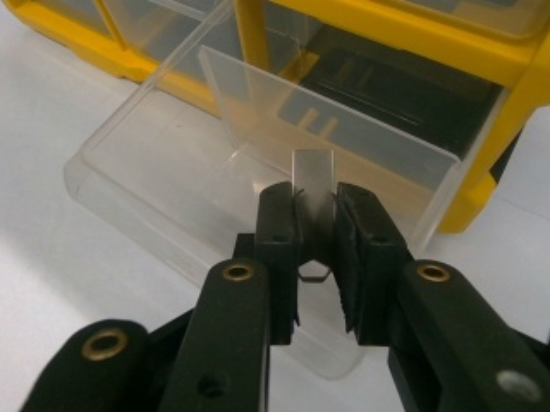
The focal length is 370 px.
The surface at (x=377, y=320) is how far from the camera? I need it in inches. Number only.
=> 3.1
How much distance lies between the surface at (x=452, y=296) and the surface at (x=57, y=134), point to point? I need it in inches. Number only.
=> 11.4
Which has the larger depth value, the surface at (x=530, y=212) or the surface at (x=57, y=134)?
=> surface at (x=57, y=134)
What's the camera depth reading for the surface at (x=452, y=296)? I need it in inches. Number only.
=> 2.5
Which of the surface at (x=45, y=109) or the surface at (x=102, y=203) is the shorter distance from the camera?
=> surface at (x=102, y=203)
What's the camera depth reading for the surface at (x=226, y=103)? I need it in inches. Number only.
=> 7.2
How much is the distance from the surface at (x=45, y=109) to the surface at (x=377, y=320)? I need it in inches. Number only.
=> 11.9
